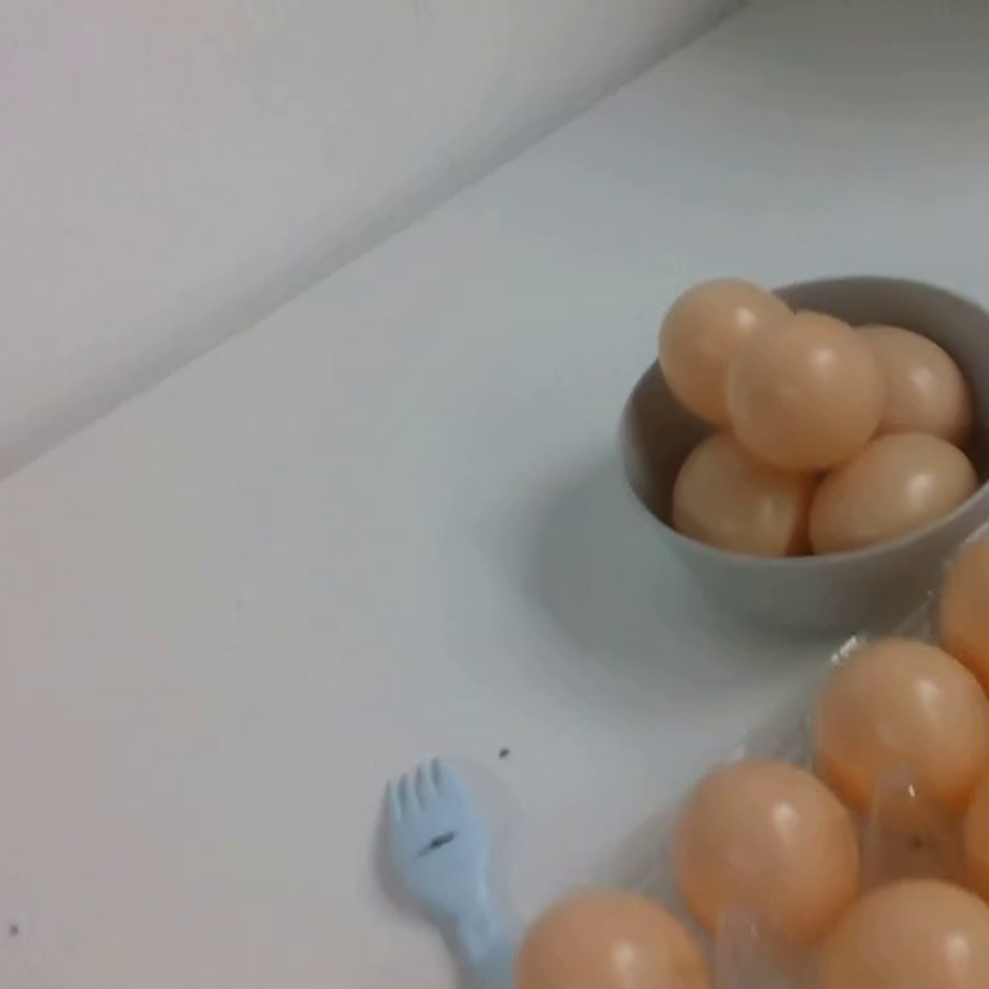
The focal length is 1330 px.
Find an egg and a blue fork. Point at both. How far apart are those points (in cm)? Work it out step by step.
Egg: at (804, 381), depth ~ 36.9 cm
Blue fork: at (438, 841), depth ~ 39.2 cm
Gap in the image plane ~ 16.9 cm
Depth gap = 39.2 - 36.9 = 2.3 cm
Distance = sqrt(gap in the image plane**2 + depth gap**2) = sqrt(16.9**2 + 2.3**2) = 17.1 cm
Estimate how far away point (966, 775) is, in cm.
32.9
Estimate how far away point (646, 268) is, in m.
0.587
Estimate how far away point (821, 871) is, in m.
0.306
